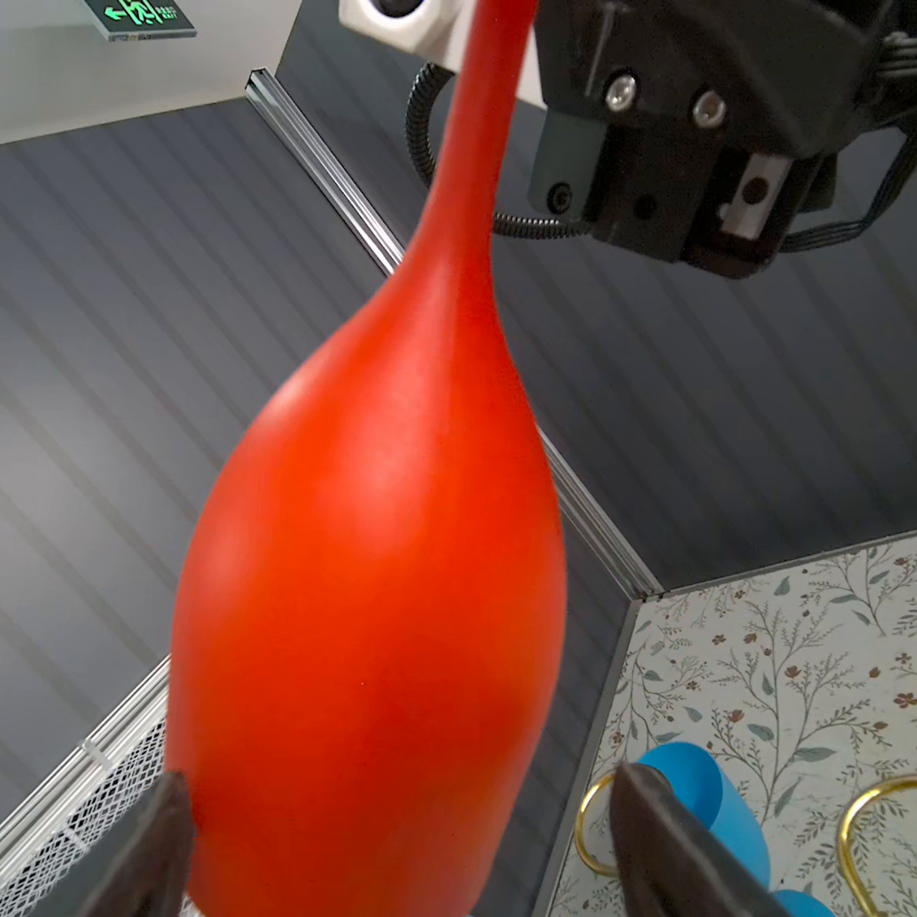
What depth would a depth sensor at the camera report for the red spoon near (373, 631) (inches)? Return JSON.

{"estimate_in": 3.0}

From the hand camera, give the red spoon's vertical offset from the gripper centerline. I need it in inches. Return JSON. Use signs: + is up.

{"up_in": 1.4}

